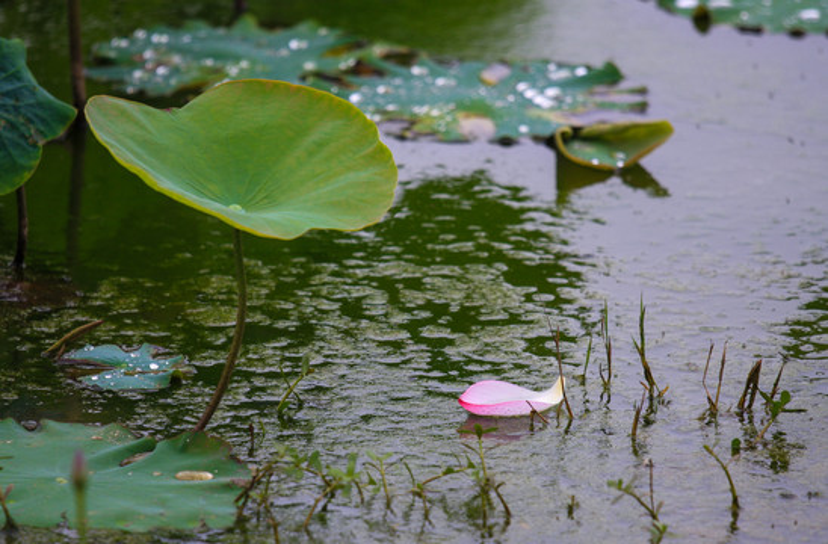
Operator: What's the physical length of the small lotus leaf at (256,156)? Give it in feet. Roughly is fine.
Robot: 1 foot
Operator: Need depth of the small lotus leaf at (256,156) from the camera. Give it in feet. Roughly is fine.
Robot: 5 feet
